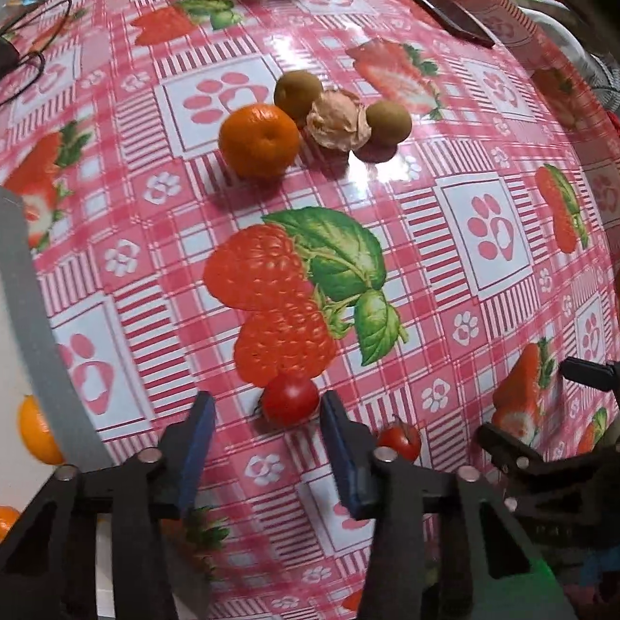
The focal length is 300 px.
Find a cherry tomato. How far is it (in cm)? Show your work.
Location: (290, 398)
Opposite edges: (289, 374), (289, 428)
Apparent size = 428 - 374 = 54 px
True size ≈ 2.3 cm
Depth = focal length * true size / apparent size = 300 * 2.3 / 54 = 12.8 cm
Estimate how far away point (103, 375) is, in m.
0.132
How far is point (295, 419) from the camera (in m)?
0.120
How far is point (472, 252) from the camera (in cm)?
13.4
